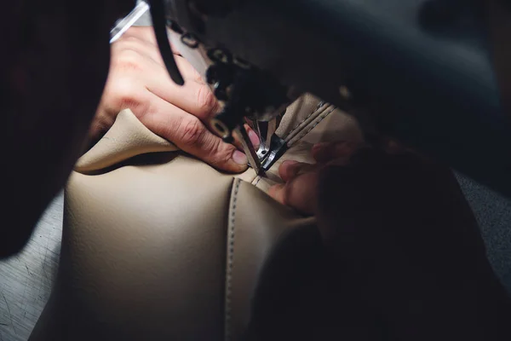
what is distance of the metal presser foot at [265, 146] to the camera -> about 553 millimeters
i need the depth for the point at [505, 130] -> about 370 millimeters
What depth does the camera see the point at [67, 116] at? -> about 389 millimeters
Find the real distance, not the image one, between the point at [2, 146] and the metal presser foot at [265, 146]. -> about 227 millimeters
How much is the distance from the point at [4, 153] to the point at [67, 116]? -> about 38 millimeters
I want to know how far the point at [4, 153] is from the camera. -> about 373 millimeters
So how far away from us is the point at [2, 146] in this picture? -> about 371 millimeters
